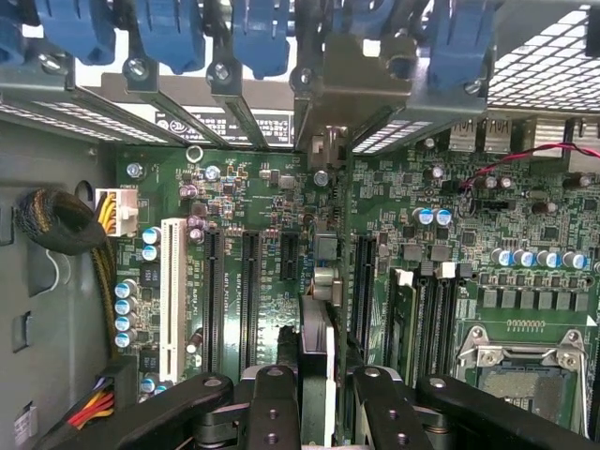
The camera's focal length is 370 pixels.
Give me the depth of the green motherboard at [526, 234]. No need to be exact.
Approximately 20 cm.
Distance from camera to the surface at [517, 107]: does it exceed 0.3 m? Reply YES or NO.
NO.
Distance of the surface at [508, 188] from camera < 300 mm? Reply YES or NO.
YES.
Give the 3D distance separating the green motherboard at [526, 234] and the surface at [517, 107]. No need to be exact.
Roughly 8 cm.
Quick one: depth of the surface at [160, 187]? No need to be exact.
I'd estimate 20 cm.
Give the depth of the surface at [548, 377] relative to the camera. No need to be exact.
Close to 21 cm.
